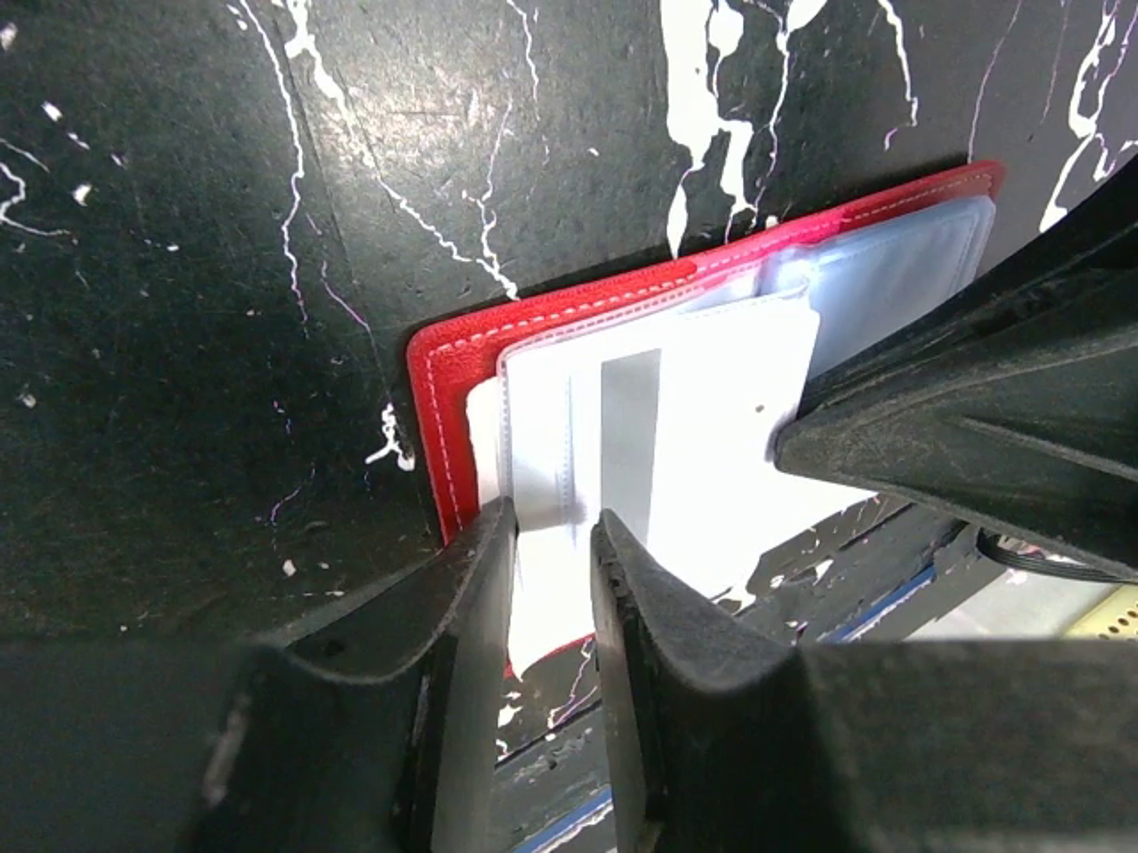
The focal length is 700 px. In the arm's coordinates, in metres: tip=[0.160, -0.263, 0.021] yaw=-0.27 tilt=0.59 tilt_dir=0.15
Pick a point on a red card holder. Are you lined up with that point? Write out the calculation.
Red card holder: pixel (452, 354)
Going straight down, the gripper lands at: (543, 514)
Error right in the picture ≈ -0.016 m
Error up in the picture ≈ 0.042 m
Picture right, in the arm's axes = (cos(yaw), sin(yaw)) = (cos(-0.27), sin(-0.27)) = (0.964, -0.267)
Picture up, in the arm's axes = (-sin(yaw), cos(yaw)) = (0.267, 0.964)
Move = error right × picture right + error up × picture up = -0.016 × (0.964, -0.267) + 0.042 × (0.267, 0.964) = (-0.004, 0.045) m
New position = tip + move = (0.160, -0.263) + (-0.004, 0.045) = (0.156, -0.218) m
Distance to move = √((-0.004)² + 0.045²) = 0.045 m
Lined up (within 0.02 m)? 0.045 ≥ 0.02, so no
